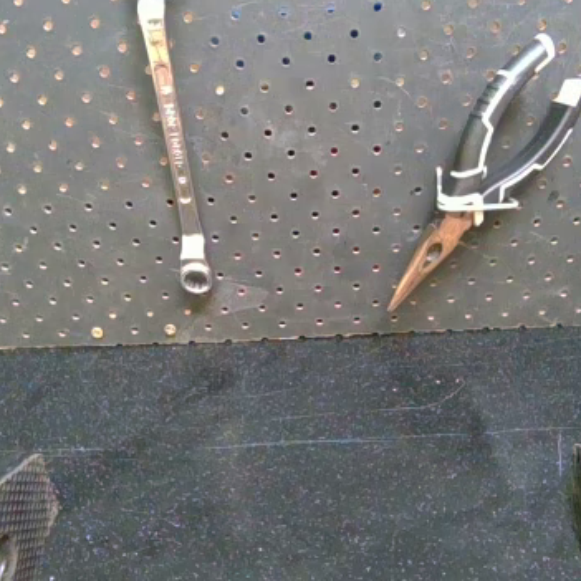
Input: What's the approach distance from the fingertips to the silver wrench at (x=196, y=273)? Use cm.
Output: 23.7 cm.
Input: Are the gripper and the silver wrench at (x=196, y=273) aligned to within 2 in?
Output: No.
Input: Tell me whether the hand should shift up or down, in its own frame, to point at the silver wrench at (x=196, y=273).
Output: Down.
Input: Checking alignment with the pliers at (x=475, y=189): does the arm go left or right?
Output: Right.
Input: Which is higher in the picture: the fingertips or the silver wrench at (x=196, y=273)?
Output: The silver wrench at (x=196, y=273).
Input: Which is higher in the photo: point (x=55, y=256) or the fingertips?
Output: Point (x=55, y=256).
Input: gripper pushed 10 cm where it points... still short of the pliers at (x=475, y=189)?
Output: Yes.
